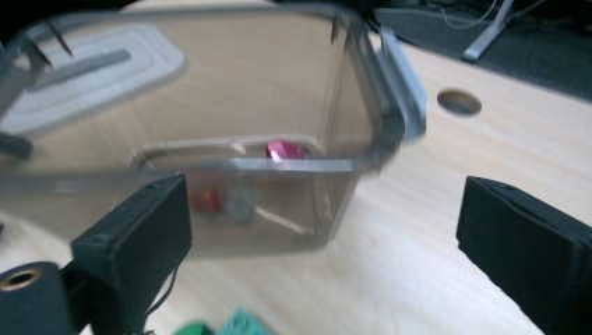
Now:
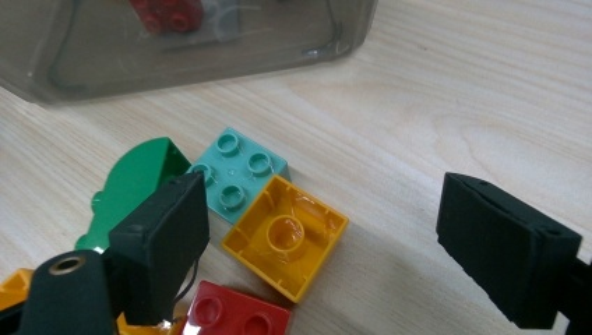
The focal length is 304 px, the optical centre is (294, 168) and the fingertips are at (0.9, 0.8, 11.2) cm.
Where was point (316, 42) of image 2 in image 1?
[303, 231]
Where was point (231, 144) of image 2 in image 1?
[242, 324]
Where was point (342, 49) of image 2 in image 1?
[321, 238]
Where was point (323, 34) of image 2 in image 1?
[309, 220]
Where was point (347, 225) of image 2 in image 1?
out of view
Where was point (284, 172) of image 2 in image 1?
out of view
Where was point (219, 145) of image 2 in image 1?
[233, 324]
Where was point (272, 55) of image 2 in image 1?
[274, 240]
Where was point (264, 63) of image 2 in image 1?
[267, 248]
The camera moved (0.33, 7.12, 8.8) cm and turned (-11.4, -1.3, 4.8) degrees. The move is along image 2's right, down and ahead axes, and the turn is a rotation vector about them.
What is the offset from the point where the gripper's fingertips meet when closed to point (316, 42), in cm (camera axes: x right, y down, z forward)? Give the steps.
Same point in image 1: (303, 231)
Lens distortion: small
Without the rotation = (303, 231) rotated by (11.4, 1.3, -4.8) degrees = (312, 168)
Shift in y = 168 - 42 = 126 px
Pixels from centre = 168 - 168 = 0 px
Depth = (focal length * move down - pixels from centre * move ahead) / shift = (304 * 7.12 - 0 * 8.8) / 126 = (2164.48 - 0) / 126 = 2164.48 / 126 = 17.2 cm
Right of the camera = (x - centre x) * depth / focal length = (316 - 294) * 17.2 / 304 = 1.2 cm
Down from the camera = (y - centre y) * depth / focal length = (42 - 168) * 17.2 / 304 = -7.1 cm
From the fingertips = (right, down, depth) - fingertips = (1.2, -7.1, 17.2) - (0.9, 0.8, 11.2) = (0.3, -7.9, 6.0) cm
Between the fingers? no
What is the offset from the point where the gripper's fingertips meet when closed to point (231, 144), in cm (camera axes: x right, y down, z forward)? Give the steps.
Same point in image 1: (242, 324)
Lens distortion: small
Without the rotation = (242, 324) rotated by (11.4, 1.3, -4.8) degrees = (263, 257)
Shift in y = 257 - 144 = 113 px
Pixels from centre = 257 - 168 = 89 px
Depth = (focal length * move down - pixels from centre * move ahead) / shift = (304 * 7.12 - 89 * 8.8) / 113 = (2164.48 - 783.2) / 113 = 1381.28 / 113 = 12.2 cm
Right of the camera = (x - centre x) * depth / focal length = (231 - 294) * 12.2 / 304 = -2.5 cm
Down from the camera = (y - centre y) * depth / focal length = (144 - 168) * 12.2 / 304 = -1.0 cm
From the fingertips = (right, down, depth) - fingertips = (-2.5, -1.0, 12.2) - (0.9, 0.8, 11.2) = (-3.4, -1.8, 1.0) cm
Between the fingers? maybe
